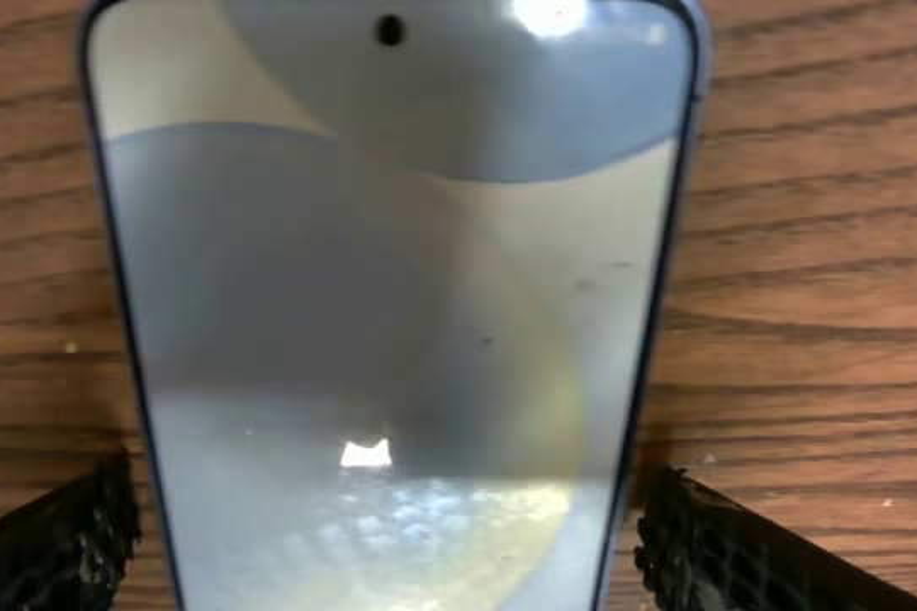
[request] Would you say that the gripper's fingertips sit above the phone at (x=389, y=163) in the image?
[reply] No.
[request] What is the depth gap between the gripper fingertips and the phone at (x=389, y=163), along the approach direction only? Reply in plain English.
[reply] 0.7 centimeters along the approach axis.
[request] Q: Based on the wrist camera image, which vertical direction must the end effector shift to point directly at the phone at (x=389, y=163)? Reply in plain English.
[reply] The gripper should go up.
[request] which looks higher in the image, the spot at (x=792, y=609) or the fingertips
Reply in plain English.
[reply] The fingertips are higher in the image.
